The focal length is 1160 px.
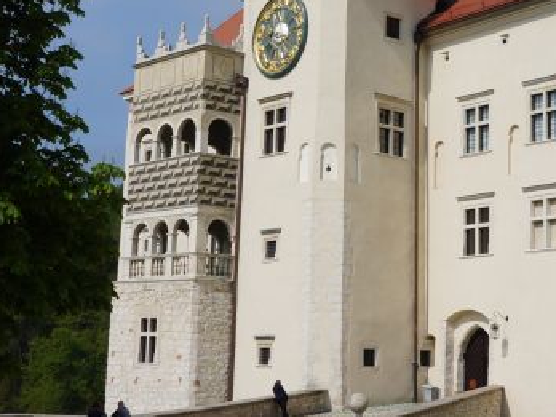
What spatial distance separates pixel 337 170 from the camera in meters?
29.3

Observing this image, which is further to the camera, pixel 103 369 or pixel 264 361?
pixel 103 369

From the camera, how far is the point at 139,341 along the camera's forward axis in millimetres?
33087

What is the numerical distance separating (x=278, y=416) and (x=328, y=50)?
9279 mm

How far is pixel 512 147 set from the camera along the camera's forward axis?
28.2 meters

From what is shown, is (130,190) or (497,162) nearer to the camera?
(497,162)

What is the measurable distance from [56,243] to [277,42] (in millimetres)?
16170

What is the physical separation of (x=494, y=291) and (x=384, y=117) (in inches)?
220

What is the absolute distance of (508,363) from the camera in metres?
27.3

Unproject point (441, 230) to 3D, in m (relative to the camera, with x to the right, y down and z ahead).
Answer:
(4.26, 0.59, 30.00)

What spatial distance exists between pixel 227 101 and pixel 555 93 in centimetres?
950

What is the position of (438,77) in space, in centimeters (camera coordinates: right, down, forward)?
(429, -350, 3065)

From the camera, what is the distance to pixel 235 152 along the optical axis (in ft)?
106

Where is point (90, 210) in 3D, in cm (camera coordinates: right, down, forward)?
(-258, 0, 1665)

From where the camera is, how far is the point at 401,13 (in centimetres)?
3101

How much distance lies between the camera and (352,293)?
28.9 metres

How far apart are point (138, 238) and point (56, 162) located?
17634 millimetres

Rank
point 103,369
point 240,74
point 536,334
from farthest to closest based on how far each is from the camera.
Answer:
point 103,369 > point 240,74 > point 536,334

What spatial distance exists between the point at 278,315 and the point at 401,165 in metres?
5.02

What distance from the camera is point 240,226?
3187 centimetres

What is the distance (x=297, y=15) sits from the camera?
101 feet

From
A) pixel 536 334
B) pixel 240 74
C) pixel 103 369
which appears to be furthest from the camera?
pixel 103 369

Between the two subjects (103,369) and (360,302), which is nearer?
(360,302)
